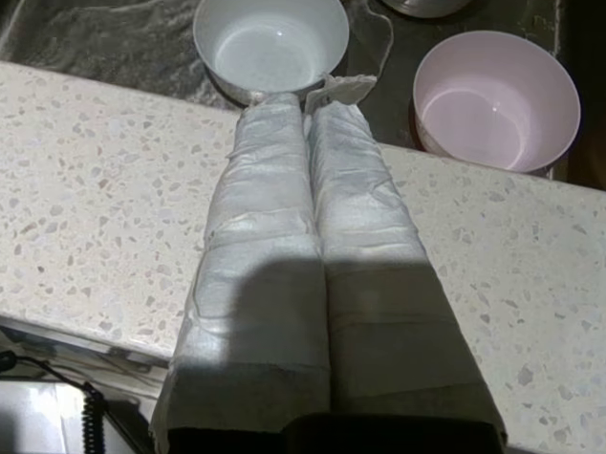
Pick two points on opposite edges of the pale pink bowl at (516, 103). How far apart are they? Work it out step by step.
Actual size ≈ 13.3 cm
Endpoints: (414, 81), (580, 118)
Size in pixels = √((580 − 414)² + (118 − 81)²) = 170 px
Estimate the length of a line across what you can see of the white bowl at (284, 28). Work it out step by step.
Actual size ≈ 12.8 cm
Endpoints: (195, 46), (347, 16)
Size in pixels = √((347 − 195)² + (46 − 16)²) = 155 px
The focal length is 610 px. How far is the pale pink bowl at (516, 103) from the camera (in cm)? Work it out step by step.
Distance from the camera = focal length × actual size ÷ size in pixels = 610 × 13.3 ÷ 170 = 47.7 cm
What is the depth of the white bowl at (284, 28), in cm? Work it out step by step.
Distance from the camera = focal length × actual size ÷ size in pixels = 610 × 12.8 ÷ 155 = 50.4 cm
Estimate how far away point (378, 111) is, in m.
0.524
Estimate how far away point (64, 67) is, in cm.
53.3
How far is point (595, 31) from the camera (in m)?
0.489
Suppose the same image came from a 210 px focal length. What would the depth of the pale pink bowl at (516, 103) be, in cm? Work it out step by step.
Distance from the camera = focal length × actual size ÷ size in pixels = 210 × 13.3 ÷ 170 = 16.4 cm
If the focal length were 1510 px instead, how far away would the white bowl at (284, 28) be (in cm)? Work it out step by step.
Distance from the camera = focal length × actual size ÷ size in pixels = 1510 × 12.8 ÷ 155 = 124.7 cm
